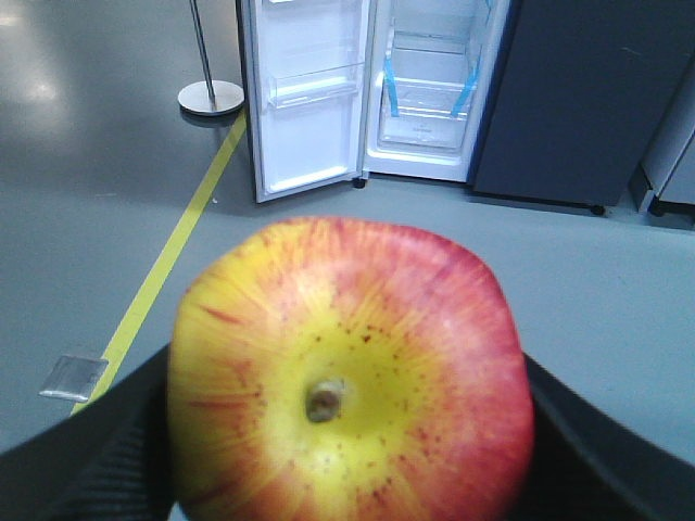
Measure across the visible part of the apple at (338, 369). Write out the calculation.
True span: about 6.1 cm
Edge pixels: (168, 369), (525, 369)
Span in the image = 525 - 168 = 357 px
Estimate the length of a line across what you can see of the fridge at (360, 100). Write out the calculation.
True span: about 74.8 cm
Edge pixels: (248, 100), (487, 100)
Span in the image = 487 - 248 = 239 px
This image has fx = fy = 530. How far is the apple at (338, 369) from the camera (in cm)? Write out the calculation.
Distance = focal length * true span / span in the image = 530 * 6.1 / 357 = 9.1 cm
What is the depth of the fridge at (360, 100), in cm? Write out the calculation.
Distance = focal length * true span / span in the image = 530 * 74.8 / 239 = 165.9 cm
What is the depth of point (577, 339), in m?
1.43
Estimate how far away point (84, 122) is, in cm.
213.5
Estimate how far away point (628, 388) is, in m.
1.32
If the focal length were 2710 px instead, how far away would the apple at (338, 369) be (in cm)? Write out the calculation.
Distance = focal length * true span / span in the image = 2710 * 6.1 / 357 = 46.3 cm
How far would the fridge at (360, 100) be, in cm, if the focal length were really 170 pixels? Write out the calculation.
Distance = focal length * true span / span in the image = 170 * 74.8 / 239 = 53.2 cm
